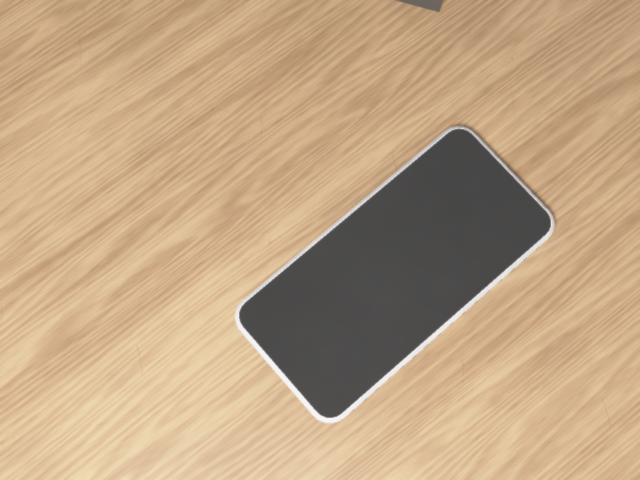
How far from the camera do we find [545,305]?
570mm

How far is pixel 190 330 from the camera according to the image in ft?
1.853

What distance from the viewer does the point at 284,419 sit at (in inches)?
21.79

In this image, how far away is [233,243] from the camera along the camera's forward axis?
0.577 meters

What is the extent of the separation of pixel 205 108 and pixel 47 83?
3.35 inches

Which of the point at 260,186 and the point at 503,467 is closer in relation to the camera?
the point at 503,467

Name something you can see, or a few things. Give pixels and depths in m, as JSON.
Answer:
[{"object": "phone", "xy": [393, 273], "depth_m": 0.565}]

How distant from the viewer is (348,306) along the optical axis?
560mm

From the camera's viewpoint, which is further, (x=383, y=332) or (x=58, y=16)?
(x=58, y=16)

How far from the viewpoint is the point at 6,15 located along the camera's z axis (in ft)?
1.999

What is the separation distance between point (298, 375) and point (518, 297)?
0.118m

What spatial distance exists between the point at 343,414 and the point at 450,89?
0.598 ft

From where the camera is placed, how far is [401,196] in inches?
22.67

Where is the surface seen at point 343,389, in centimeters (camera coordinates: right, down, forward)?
(1.1, 7.3, 54.9)

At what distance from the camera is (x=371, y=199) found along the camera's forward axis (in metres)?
0.575

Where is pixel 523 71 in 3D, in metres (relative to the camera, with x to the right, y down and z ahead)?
(0.109, -0.090, 0.604)

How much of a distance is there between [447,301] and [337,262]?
58mm
